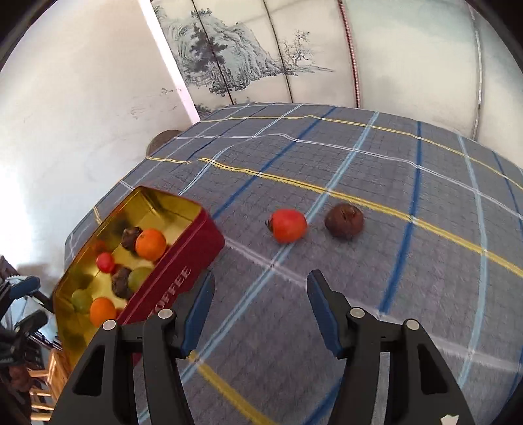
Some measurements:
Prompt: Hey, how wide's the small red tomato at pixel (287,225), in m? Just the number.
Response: 0.03

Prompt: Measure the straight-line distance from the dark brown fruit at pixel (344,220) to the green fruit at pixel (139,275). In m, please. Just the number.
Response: 0.20

